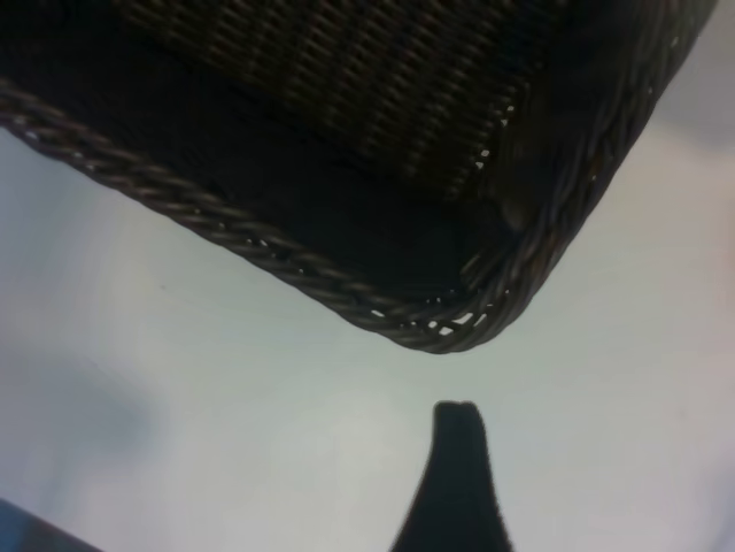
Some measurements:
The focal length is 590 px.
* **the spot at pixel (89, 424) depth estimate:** 34.6 cm
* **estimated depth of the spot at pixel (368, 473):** 32.9 cm
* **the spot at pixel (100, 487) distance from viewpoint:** 34.6 cm
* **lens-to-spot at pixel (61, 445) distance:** 34.8 cm
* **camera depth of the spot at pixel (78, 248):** 34.2 cm
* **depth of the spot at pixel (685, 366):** 30.4 cm
